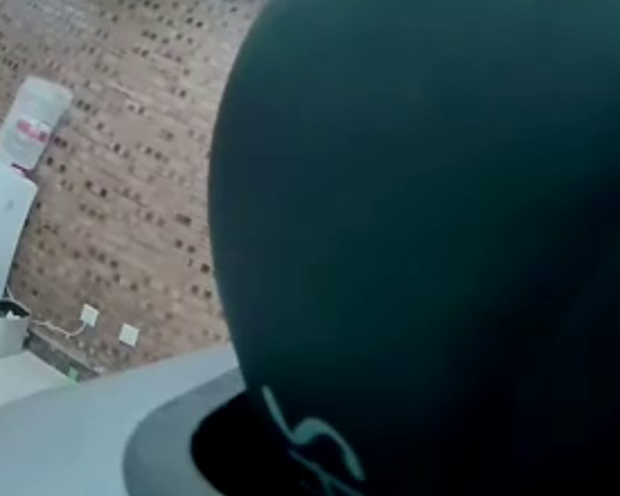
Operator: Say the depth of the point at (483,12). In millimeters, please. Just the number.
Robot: 69
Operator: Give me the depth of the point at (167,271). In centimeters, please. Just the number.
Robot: 190.3
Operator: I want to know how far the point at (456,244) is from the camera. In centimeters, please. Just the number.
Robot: 8.8
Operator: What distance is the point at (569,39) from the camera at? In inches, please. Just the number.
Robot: 2.4
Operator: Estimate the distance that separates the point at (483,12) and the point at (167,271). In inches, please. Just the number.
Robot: 78.9
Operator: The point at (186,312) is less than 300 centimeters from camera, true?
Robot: Yes.
